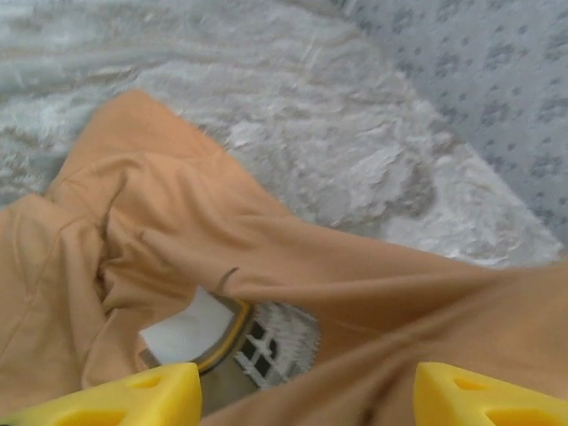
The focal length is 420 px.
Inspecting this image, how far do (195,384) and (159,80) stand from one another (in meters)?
0.446

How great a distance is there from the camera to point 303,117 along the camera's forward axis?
53.5 cm

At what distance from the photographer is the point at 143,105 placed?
1.375 ft

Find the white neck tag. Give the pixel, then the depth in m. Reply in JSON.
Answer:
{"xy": [182, 330], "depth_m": 0.297}

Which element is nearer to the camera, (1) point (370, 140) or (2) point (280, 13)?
(1) point (370, 140)

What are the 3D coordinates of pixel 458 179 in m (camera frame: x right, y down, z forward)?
(0.246, -0.048, 0.585)

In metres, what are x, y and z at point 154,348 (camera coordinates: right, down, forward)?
(-0.088, 0.092, 0.287)

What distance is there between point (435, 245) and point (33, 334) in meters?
0.405

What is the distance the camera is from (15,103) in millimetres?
393

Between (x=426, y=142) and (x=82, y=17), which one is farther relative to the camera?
(x=426, y=142)

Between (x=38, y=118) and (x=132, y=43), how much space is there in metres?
0.159

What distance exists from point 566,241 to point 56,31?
75.5 centimetres

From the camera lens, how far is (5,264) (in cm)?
30.4

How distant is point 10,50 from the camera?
1.395ft

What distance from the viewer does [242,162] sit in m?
0.453

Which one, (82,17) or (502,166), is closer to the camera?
(82,17)

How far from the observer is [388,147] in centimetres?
56.5

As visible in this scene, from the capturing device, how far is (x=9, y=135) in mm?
372
